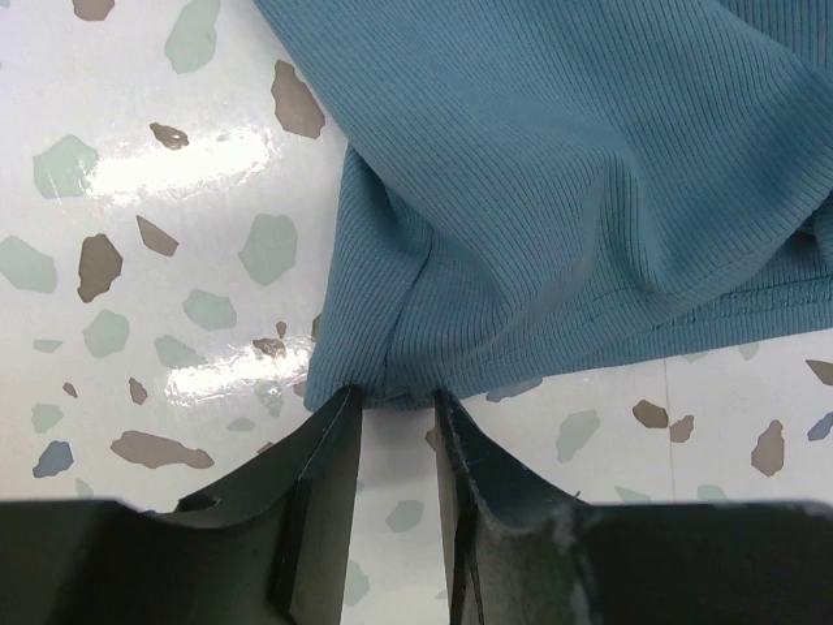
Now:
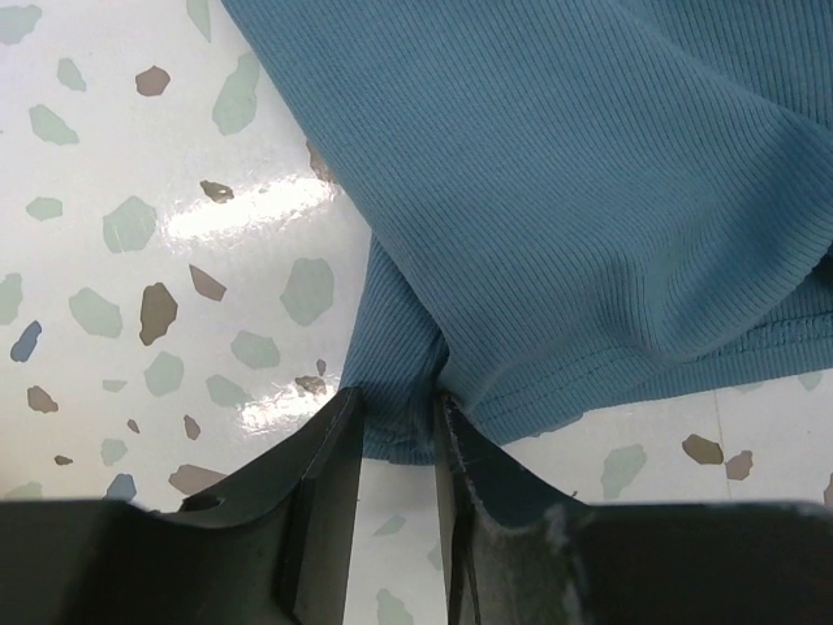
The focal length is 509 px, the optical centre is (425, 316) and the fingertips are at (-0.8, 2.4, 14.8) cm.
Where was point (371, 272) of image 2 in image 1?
[342, 231]
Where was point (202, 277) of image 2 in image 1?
[151, 230]
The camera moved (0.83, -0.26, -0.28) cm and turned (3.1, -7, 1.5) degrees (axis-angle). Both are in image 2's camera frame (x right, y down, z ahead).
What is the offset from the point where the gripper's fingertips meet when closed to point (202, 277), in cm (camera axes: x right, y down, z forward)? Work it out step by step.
Match in image 1: (151, 230)
Lens distortion: small
With the camera's turn undone = (151, 230) rotated by (-3.1, 7, -1.5) degrees = (227, 268)
Shift in x = 227 - 202 = 25 px
Pixels from centre = 227 - 425 = -198 px
Depth = (focal length * move right - pixels from centre * move ahead) / shift = (509 * 0.83 - (-198) * (-0.28)) / 25 = (422.47 - 55.44) / 25 = 367.03 / 25 = 14.7 cm
Right of the camera = (x - centre x) * depth / focal length = (202 - 425) * 14.7 / 509 = -6.4 cm
Down from the camera = (y - centre y) * depth / focal length = (277 - 316) * 14.7 / 509 = -1.1 cm
Offset = (right, down, depth) - fingertips = (-6.4, -1.1, 14.7) - (-0.8, 2.4, 14.8) = (-5.6, -3.5, -0.1) cm
Between the fingers? no
